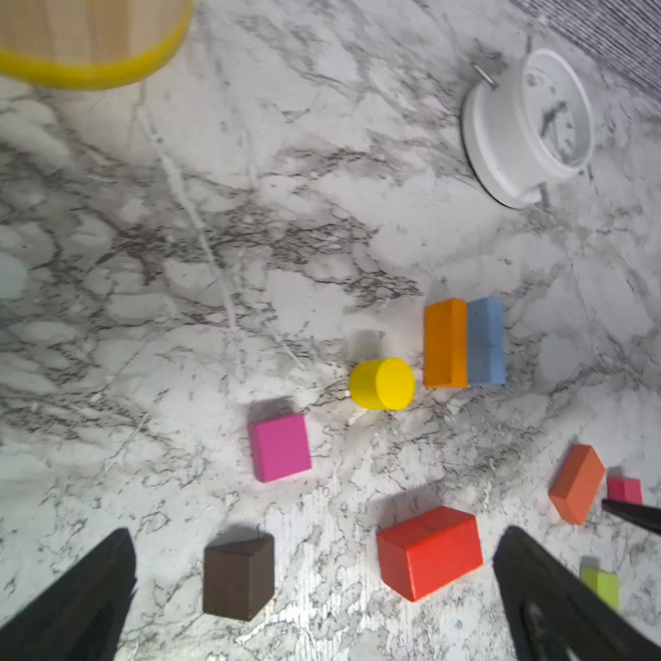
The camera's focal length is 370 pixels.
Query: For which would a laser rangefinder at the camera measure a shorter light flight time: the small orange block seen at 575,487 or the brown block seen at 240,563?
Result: The brown block
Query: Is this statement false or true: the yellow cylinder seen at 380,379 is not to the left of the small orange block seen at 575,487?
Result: False
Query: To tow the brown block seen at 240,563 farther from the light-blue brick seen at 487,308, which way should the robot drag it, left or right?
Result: Left
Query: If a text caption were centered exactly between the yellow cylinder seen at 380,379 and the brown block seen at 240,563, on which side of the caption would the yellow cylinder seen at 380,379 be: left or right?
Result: Right
